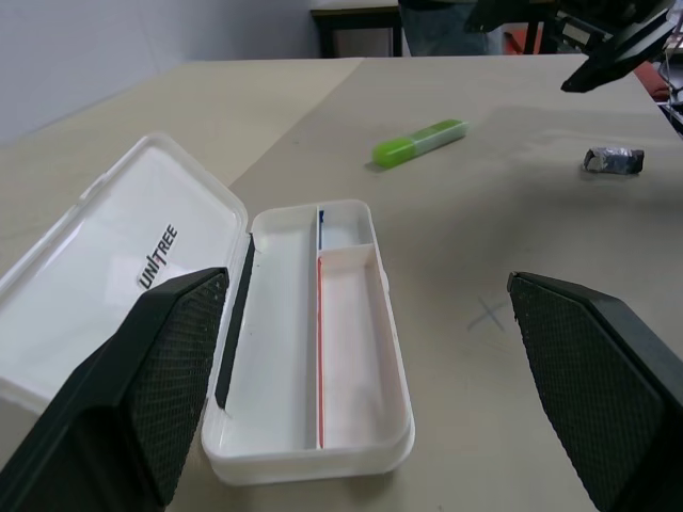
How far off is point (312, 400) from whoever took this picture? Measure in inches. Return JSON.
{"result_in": 7}

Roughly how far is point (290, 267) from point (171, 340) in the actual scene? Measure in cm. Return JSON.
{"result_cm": 20}

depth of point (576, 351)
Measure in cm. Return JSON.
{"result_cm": 7}

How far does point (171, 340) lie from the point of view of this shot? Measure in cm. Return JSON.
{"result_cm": 7}

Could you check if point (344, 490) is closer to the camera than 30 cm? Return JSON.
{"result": true}

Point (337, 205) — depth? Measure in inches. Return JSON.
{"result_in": 12}

